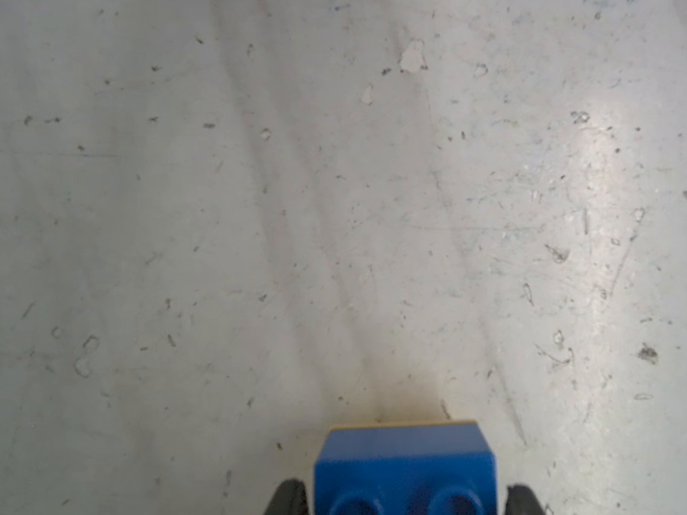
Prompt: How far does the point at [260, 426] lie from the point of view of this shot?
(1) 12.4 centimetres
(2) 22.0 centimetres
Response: (1)

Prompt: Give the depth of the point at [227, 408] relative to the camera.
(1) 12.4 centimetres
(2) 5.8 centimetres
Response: (1)

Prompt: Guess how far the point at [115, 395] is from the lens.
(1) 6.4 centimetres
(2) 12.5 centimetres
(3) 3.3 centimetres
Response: (2)

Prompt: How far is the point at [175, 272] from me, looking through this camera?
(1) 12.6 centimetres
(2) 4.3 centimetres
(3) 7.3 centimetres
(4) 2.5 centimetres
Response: (1)

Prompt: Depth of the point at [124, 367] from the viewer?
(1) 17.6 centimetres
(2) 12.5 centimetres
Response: (2)

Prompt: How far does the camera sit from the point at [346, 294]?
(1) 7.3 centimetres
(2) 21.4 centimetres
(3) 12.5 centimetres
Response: (3)

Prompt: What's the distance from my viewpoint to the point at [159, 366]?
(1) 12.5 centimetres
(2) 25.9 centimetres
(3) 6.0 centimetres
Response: (1)

